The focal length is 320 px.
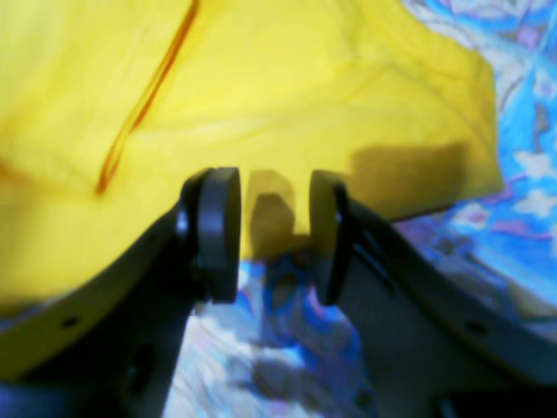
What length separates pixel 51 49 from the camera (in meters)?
0.197

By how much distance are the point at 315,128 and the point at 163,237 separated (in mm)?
108

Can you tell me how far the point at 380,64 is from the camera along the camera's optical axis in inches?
6.56

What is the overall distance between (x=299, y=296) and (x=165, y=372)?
0.084 m

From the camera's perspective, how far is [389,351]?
0.073m

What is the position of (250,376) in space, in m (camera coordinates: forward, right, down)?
(0.151, -0.013, 0.080)

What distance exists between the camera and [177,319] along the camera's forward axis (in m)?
0.086

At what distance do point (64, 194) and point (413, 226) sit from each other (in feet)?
0.618

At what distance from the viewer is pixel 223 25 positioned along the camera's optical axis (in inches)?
7.15

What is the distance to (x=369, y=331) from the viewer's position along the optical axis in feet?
0.270

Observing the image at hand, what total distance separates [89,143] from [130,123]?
0.026 meters

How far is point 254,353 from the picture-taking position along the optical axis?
15.3cm

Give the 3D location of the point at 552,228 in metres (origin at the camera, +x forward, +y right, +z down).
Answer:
(0.144, 0.122, 0.009)

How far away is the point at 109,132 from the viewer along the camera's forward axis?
0.175m

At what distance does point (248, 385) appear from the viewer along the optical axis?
151 millimetres

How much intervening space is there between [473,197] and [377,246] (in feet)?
0.326

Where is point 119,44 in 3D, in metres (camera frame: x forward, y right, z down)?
(0.177, -0.090, -0.093)

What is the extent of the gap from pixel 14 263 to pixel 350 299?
19.1cm
